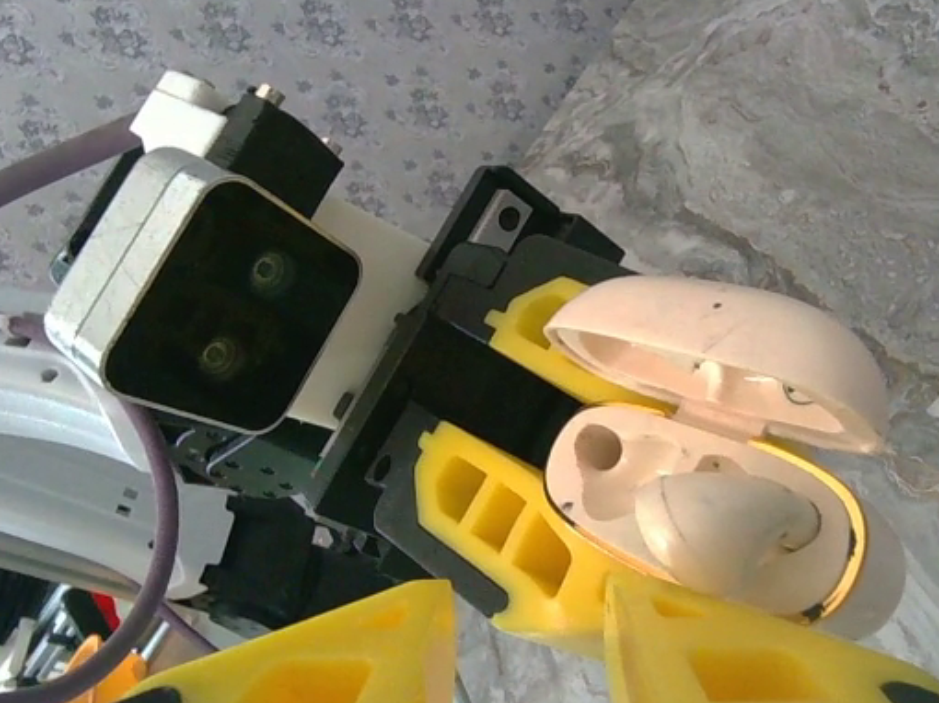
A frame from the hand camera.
Physically, the lid is about 5cm in length.
